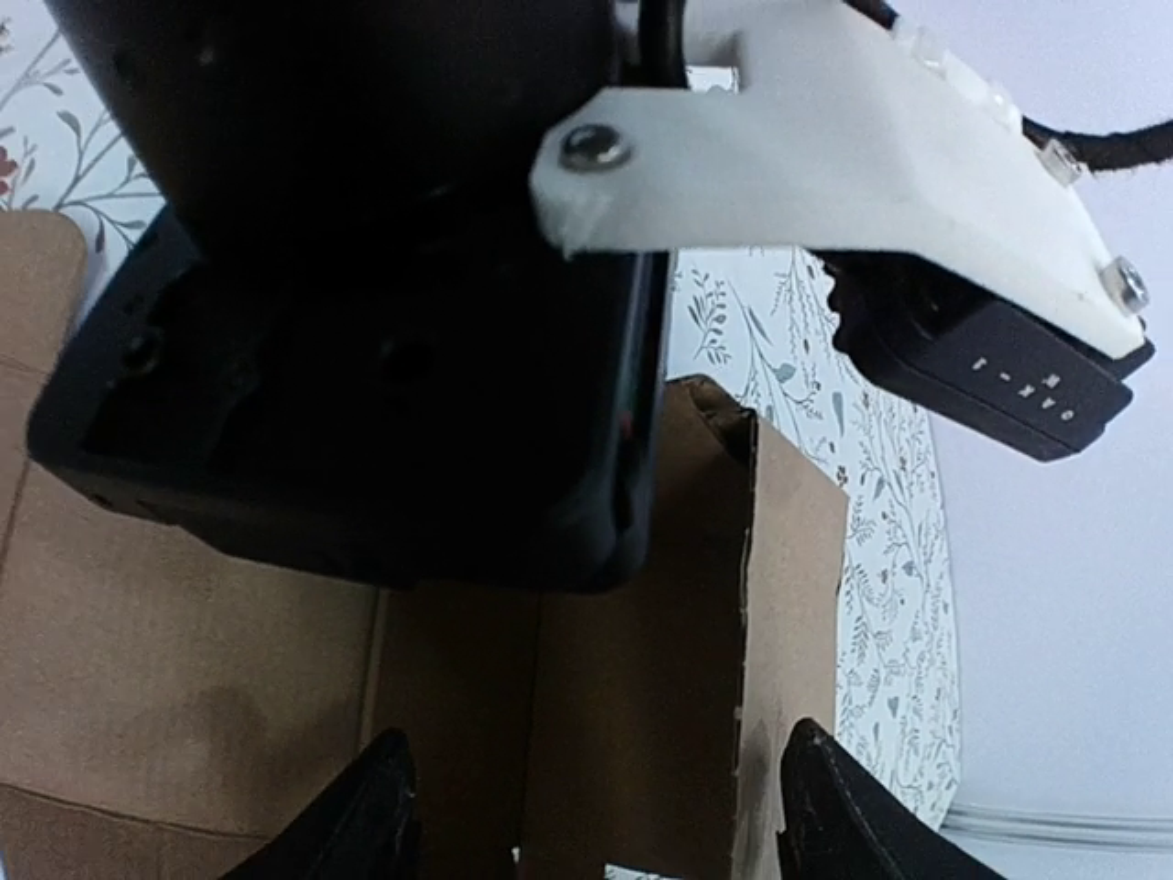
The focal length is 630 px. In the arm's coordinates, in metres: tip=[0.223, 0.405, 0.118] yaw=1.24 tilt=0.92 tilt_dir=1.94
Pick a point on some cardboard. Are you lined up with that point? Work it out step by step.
Cardboard: pixel (189, 688)
Going straight down, the gripper lands at: (350, 652)
Gap right in the picture: about -0.049 m
Gap up in the picture: about -0.006 m
Picture right, in the arm's axes = (cos(yaw), sin(yaw)) = (cos(1.24), sin(1.24)) = (0.325, 0.946)
Picture up, in the arm's axes = (-sin(yaw), cos(yaw)) = (-0.946, 0.325)
Move = gap right * picture right + gap up * picture up = -0.049 * (0.325, 0.946) + (-0.006) * (-0.946, 0.325) = (-0.010, -0.048) m
Goal = tip + move = (0.223, 0.405) + (-0.010, -0.048) = (0.213, 0.357) m
Distance to move = sqrt((-0.010)^2 + (-0.048)^2) = 0.049 m
Lined up (within 0.02 m)? 0.049 >= 0.02, so no
